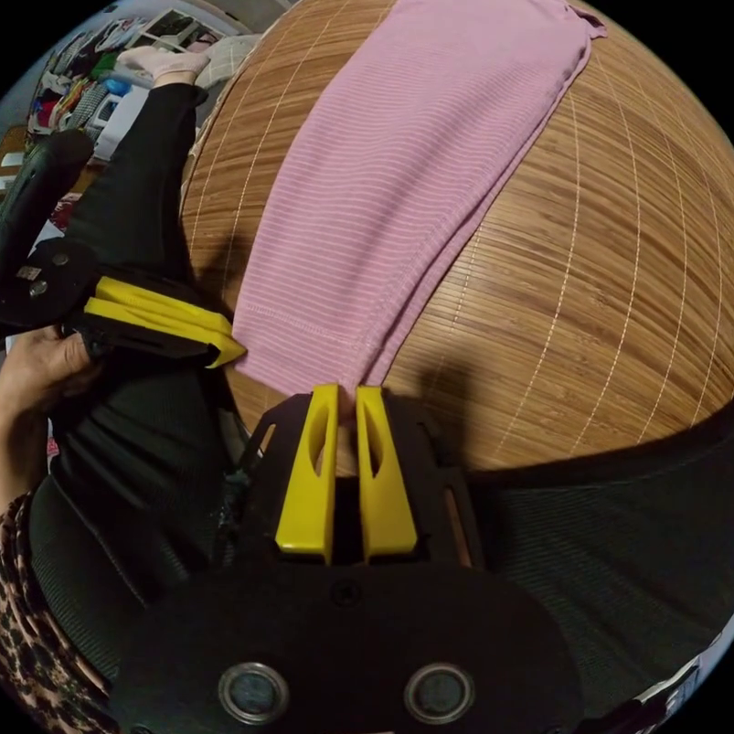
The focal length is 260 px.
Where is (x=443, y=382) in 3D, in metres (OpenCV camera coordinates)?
(0.064, 0.012, 0.207)

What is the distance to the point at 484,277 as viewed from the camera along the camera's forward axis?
0.18 metres

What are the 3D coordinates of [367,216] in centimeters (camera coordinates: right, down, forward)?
(0.1, -11.6, 18.1)

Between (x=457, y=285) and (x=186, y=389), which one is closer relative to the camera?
(x=457, y=285)

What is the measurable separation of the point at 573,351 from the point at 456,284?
0.357 ft

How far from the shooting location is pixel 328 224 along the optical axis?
7.51 inches

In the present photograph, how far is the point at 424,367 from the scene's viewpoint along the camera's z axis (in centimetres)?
21.0

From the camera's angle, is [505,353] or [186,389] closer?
[505,353]

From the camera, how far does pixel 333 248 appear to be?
0.637 ft

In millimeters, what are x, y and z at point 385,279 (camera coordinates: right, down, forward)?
(15, -69, 196)

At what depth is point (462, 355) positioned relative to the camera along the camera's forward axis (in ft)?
0.65

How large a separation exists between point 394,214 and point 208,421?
0.27 metres

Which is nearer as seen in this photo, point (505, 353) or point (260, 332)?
point (505, 353)

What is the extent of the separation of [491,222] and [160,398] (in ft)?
1.15

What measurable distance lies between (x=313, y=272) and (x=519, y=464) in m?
0.24

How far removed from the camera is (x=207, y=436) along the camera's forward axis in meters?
0.24

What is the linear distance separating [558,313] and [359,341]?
0.16m

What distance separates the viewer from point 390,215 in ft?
0.60

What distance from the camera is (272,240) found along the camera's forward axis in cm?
20.7

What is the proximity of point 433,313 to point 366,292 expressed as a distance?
0.06 metres

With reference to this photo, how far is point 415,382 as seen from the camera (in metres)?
0.21
